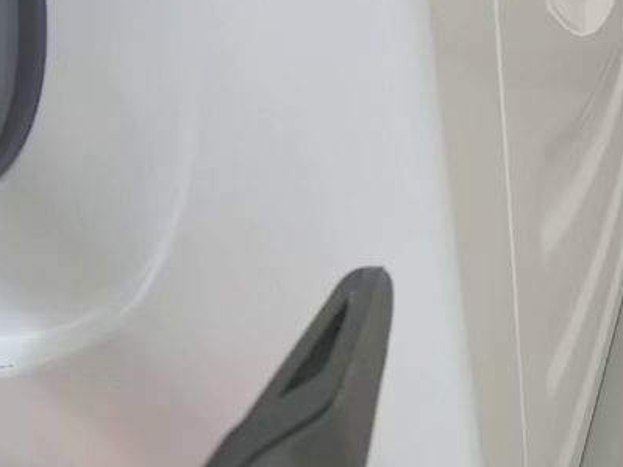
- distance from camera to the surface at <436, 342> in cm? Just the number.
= 25.3
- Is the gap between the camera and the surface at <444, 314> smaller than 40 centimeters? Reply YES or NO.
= YES
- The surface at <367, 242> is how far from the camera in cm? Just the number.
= 24.0
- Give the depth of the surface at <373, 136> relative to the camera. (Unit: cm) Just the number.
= 21.6
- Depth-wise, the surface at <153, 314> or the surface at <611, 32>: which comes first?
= surface at <153, 314>
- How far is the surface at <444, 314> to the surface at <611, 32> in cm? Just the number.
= 26.7
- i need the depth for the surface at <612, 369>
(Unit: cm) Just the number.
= 59.6
